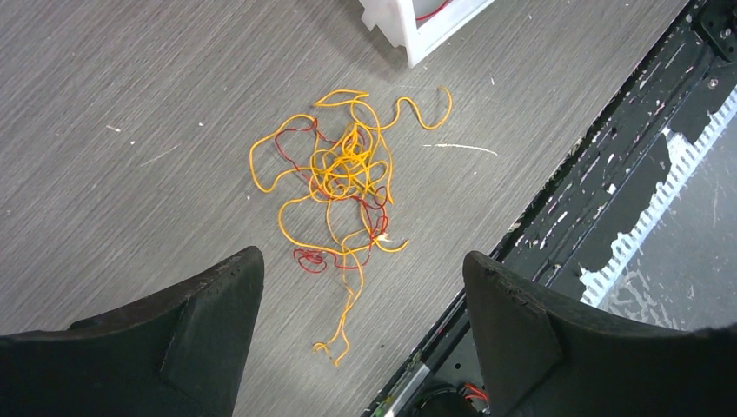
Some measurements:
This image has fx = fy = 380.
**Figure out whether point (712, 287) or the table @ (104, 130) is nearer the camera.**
the table @ (104, 130)

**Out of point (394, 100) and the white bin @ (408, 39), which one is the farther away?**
point (394, 100)

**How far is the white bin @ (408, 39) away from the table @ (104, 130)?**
10.1 inches

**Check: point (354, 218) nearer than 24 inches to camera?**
yes

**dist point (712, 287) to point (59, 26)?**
28.1 inches

